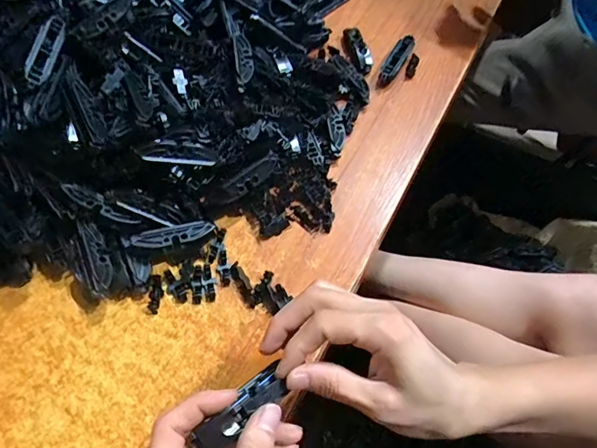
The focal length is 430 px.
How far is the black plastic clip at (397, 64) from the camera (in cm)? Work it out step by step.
Edge pixels: (412, 36), (377, 87)
True size: about 7.4 cm
Size in pixels = sqrt((412 - 377)^2 + (87 - 36)^2) = 62 px
Distance from the camera = focal length * true size / size in pixels = 430 * 7.4 / 62 = 51.3 cm
